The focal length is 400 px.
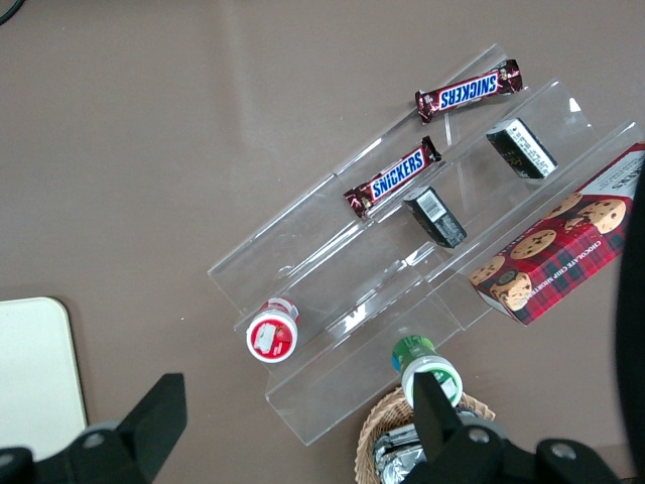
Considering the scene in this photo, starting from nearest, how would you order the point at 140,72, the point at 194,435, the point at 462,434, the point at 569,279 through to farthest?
the point at 462,434 < the point at 569,279 < the point at 140,72 < the point at 194,435

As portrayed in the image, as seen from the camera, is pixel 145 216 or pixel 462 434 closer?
pixel 462 434

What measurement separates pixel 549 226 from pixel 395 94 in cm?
28.5

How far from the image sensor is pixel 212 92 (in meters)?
0.567

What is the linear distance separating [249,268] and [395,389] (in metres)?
0.284

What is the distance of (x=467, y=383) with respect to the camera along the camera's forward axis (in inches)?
24.17

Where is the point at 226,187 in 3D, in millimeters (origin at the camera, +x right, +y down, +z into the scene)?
(-149, -75, 580)

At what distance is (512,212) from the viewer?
53.4cm

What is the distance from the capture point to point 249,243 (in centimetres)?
58.3

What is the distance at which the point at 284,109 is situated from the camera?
57.1 cm

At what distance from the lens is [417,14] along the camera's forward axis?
0.560 metres

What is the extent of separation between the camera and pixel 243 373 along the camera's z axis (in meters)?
0.608

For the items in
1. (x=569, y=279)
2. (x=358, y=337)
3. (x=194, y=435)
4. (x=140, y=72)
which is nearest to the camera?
(x=569, y=279)

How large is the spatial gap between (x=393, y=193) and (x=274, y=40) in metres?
0.273

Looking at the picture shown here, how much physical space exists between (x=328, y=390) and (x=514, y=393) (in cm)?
31.0

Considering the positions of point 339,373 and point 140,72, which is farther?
point 140,72

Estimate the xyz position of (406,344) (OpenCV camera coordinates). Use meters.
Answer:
(0.085, 0.115, 0.436)

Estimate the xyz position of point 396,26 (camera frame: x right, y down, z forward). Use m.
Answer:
(0.095, -0.297, 0.562)

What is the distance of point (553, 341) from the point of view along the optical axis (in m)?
0.607

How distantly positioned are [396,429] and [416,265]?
0.814 ft

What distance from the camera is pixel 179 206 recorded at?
0.579 m

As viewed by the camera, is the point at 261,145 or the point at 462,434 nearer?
the point at 462,434
